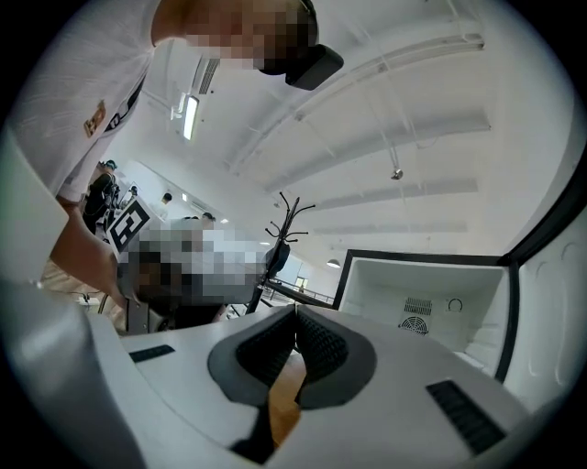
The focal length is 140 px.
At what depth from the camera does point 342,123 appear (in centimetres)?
233.2

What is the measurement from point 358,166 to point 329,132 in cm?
106.0

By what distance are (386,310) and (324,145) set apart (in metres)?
3.438

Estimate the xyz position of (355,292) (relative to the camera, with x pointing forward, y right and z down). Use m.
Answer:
(0.402, 0.199, 0.191)

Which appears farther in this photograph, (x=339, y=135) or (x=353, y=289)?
(x=339, y=135)

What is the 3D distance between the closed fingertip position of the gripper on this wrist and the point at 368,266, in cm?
36.1

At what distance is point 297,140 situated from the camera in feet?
9.733

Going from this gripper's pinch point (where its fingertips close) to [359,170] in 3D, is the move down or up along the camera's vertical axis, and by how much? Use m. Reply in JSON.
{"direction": "up", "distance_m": 1.622}

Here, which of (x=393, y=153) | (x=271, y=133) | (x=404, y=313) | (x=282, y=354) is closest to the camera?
(x=282, y=354)

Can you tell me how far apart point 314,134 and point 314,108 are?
57.6cm

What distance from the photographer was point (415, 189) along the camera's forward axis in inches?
108.28

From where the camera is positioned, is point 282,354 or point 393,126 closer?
point 282,354

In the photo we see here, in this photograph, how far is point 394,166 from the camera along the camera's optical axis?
259.1 cm

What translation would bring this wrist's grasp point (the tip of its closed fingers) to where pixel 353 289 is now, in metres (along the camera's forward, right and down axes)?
(0.289, 0.195, 0.121)

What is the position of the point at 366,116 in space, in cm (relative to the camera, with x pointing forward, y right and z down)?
(204.3, 143.6, -229.9)

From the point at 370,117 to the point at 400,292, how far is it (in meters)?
3.177

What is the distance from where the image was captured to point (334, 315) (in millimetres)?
84

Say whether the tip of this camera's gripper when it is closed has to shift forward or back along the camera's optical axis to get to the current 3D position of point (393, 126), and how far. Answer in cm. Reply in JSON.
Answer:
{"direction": "forward", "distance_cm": 186.2}

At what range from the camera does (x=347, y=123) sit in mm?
2299

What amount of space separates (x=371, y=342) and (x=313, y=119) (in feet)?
11.440

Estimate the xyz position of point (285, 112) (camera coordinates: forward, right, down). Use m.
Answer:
(2.419, -0.164, -2.629)

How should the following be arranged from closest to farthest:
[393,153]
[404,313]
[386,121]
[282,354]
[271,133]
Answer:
[282,354] < [404,313] < [386,121] < [393,153] < [271,133]

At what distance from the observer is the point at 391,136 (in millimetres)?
2149

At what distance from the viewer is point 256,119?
268.8 centimetres

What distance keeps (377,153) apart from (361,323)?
3597 millimetres

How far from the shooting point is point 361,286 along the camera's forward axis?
16.71 inches

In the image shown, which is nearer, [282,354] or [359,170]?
[282,354]
